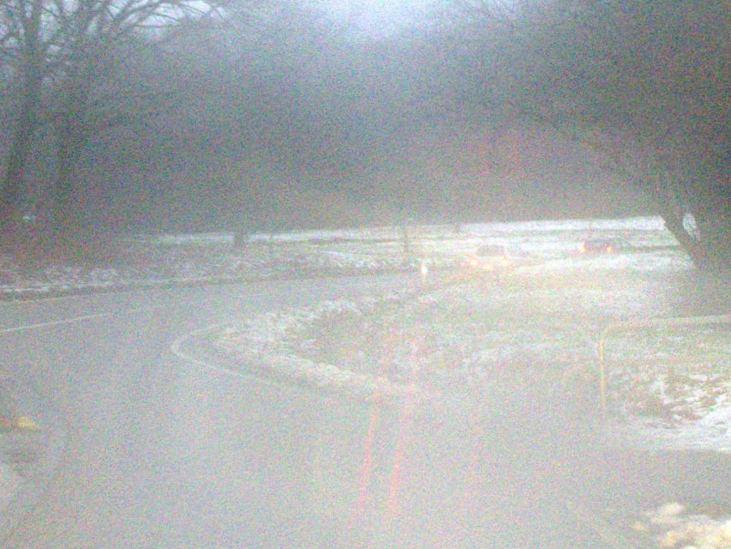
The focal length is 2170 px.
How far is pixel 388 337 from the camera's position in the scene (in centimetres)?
3531

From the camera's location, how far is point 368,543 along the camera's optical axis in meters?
11.8

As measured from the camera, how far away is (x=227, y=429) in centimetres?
1956

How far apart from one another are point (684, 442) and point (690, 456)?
4.90ft

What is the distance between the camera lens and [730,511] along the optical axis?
44.5ft

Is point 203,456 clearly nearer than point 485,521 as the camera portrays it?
No

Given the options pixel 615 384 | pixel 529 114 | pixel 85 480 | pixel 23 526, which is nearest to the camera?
pixel 23 526

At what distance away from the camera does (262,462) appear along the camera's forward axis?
16.1 m

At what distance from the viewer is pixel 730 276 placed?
48854 millimetres

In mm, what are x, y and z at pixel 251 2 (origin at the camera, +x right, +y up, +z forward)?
(-4068, 9635, 77518)

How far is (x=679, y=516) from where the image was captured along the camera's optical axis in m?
12.9

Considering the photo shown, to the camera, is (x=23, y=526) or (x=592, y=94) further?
(x=592, y=94)

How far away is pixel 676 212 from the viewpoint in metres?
49.0

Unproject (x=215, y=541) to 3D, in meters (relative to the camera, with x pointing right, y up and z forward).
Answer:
(-0.81, -1.45, 11.81)

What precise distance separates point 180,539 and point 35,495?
214 cm

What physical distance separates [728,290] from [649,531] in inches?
1458

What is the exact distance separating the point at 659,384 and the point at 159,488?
424 inches

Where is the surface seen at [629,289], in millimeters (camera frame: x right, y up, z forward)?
(6623, -383, 54642)

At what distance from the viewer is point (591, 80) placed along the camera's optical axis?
49441 millimetres

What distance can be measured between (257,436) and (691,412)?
4.59m

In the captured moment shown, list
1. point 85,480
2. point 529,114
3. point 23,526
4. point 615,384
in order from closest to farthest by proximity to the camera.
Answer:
point 23,526
point 85,480
point 615,384
point 529,114

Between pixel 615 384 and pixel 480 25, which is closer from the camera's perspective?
pixel 615 384

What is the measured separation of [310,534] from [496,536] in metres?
1.19
